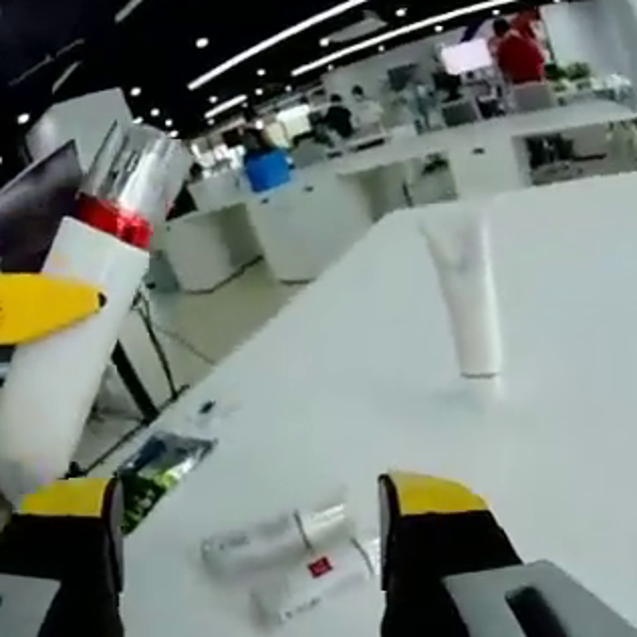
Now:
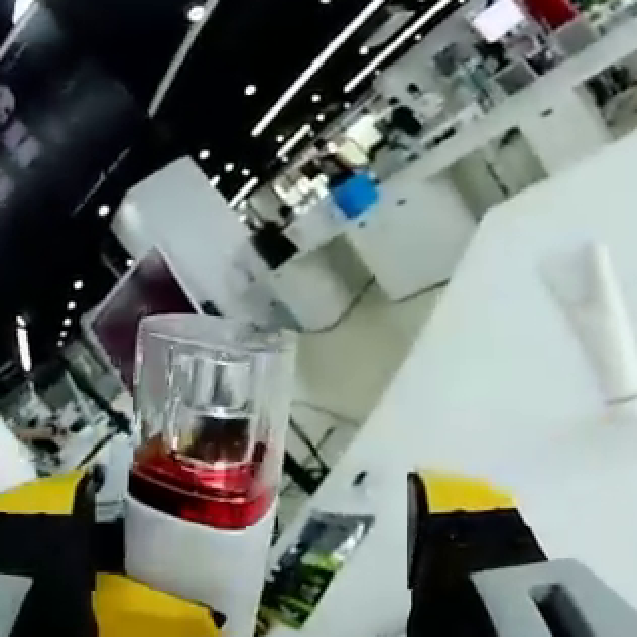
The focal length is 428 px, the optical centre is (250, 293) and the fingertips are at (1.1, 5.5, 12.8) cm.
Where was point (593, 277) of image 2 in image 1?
[473, 243]
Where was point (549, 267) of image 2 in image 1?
[433, 225]
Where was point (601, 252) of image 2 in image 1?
[484, 224]
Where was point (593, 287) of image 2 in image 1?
[471, 252]
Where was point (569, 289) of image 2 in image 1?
[449, 248]
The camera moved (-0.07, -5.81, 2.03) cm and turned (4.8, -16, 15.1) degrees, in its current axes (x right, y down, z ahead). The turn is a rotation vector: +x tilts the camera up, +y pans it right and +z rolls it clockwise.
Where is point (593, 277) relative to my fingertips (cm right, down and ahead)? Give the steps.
Match in image 1: (473, 243)
Lens distortion: too large to triangulate
Estimated depth ≈ 23.0 cm
Right of the camera ≈ 24.3 cm
Down from the camera ≈ -1.2 cm
From the fingertips = (right, down, depth) − fingertips = (24.3, -1.2, 23.0) − (1.1, 5.5, 12.8) = (23.2, -6.7, 10.2) cm
If I closed now, would that point be between the fingertips? no
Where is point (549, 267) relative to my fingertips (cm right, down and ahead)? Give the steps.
Match in image 1: (433, 225)
Lens distortion: too large to triangulate
Estimated depth ≈ 25.8 cm
Right of the camera ≈ 22.0 cm
Down from the camera ≈ -1.9 cm
From the fingertips = (right, down, depth) − fingertips = (22.0, -1.9, 25.8) − (1.1, 5.5, 12.8) = (20.9, -7.4, 13.0) cm
If I closed now, would that point be between the fingertips? no
